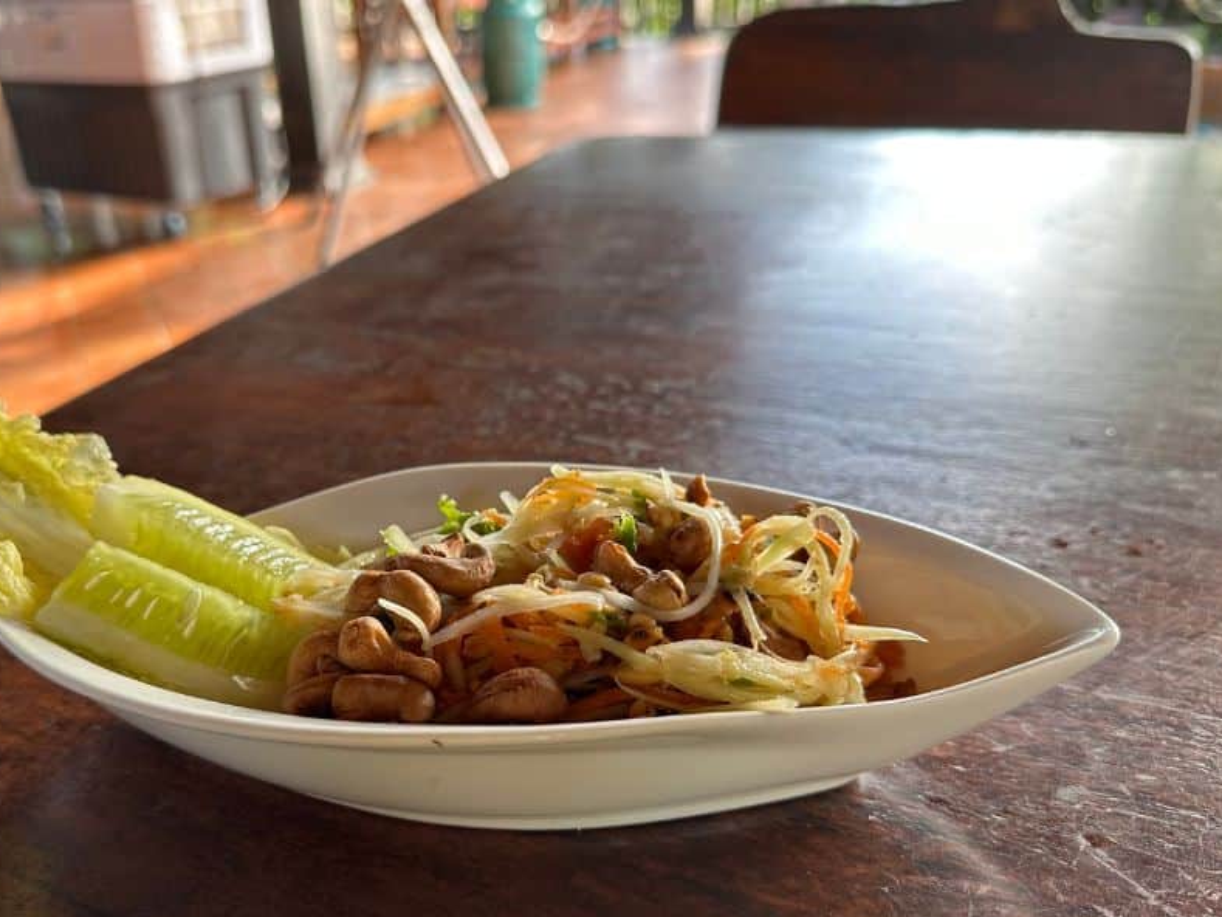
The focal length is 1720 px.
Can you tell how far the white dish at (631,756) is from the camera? 37.2 cm from the camera.
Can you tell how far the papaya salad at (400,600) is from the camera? 39.8 cm from the camera.
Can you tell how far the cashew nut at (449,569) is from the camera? 40.9 cm from the camera.
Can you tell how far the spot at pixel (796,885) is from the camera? 38.6 cm from the camera.
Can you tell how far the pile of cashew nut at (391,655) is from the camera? 38.7 cm from the camera.
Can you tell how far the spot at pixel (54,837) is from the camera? 41.0 cm from the camera.
